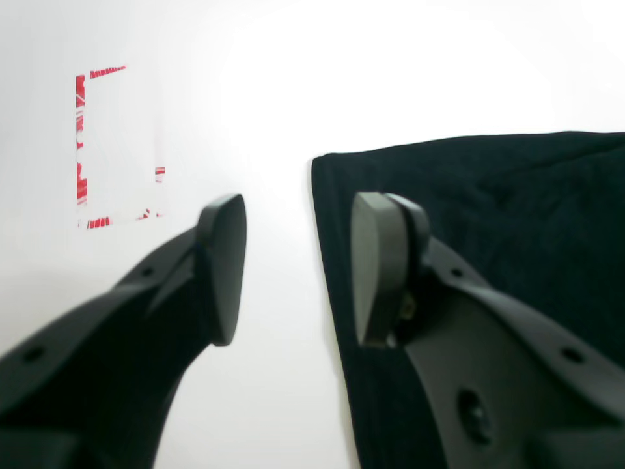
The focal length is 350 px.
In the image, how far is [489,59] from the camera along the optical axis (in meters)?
0.267

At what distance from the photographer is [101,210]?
30.5cm

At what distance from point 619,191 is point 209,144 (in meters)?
0.299

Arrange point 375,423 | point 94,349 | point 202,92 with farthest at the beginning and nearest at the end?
point 202,92, point 375,423, point 94,349

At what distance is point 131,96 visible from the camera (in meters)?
0.329

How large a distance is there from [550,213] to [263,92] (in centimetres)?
23.5

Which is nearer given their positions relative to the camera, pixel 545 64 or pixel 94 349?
pixel 94 349

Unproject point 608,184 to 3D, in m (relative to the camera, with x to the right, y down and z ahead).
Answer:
(0.195, -0.033, 0.234)

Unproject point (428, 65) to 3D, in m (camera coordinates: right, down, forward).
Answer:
(0.090, -0.131, 0.276)

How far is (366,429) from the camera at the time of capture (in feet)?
0.741

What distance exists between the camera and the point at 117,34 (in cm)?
35.2

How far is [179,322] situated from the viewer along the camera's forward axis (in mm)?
83

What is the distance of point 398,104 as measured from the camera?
273 millimetres

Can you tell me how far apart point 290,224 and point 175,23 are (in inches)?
9.38

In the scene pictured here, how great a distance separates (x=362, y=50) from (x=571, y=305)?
241 millimetres

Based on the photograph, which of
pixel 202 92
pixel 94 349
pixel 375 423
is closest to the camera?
pixel 94 349

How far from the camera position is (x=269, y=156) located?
285 mm

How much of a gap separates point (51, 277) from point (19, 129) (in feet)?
0.545

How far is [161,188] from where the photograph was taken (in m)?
0.298

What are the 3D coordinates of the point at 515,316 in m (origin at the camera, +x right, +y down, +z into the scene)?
(0.038, 0.015, 0.066)

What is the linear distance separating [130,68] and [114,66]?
0.020 metres

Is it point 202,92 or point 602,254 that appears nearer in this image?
point 602,254
